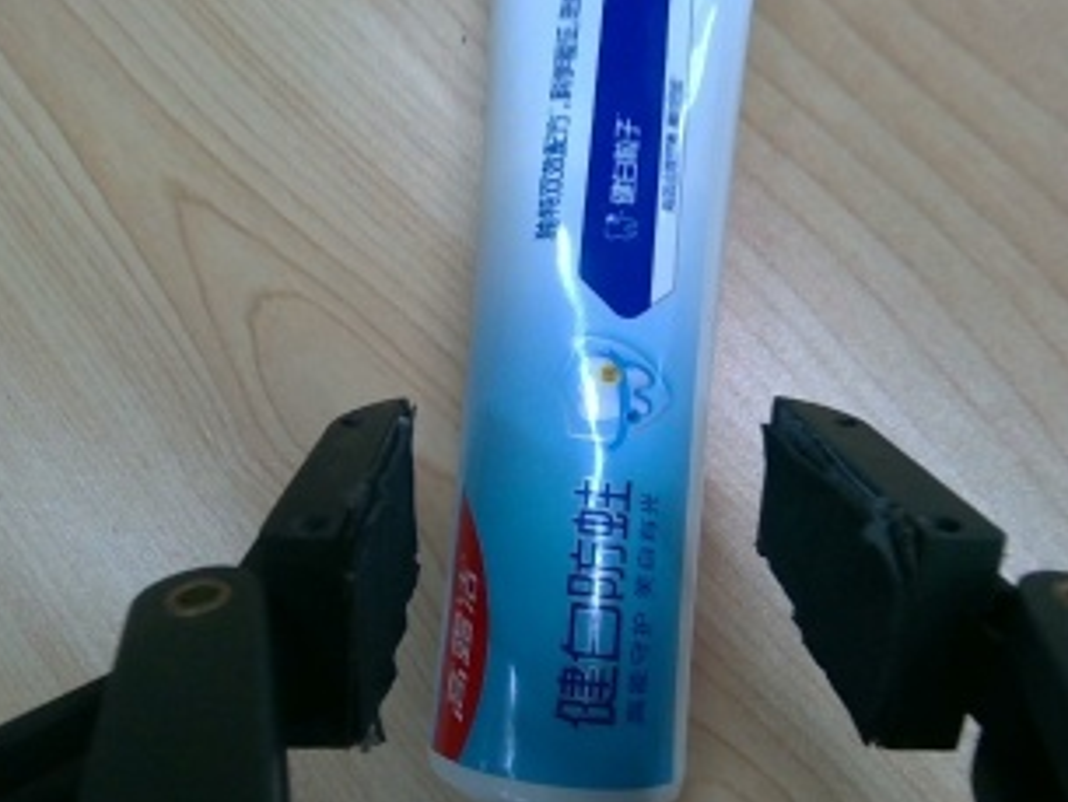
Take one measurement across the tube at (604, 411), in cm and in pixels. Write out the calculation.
Physical size: about 3.6 cm
Endpoints: (466, 400), (703, 420)
Size in pixels = sqrt((703 - 466)^2 + (420 - 400)^2) = 238 px
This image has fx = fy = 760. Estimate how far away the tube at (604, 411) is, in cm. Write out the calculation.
Depth = focal length * physical size / size in pixels = 760 * 3.6 / 238 = 11.5 cm
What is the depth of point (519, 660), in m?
0.106
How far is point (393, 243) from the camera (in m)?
0.151
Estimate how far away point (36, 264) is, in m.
0.158
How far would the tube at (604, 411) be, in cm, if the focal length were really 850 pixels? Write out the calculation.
Depth = focal length * physical size / size in pixels = 850 * 3.6 / 238 = 12.9 cm
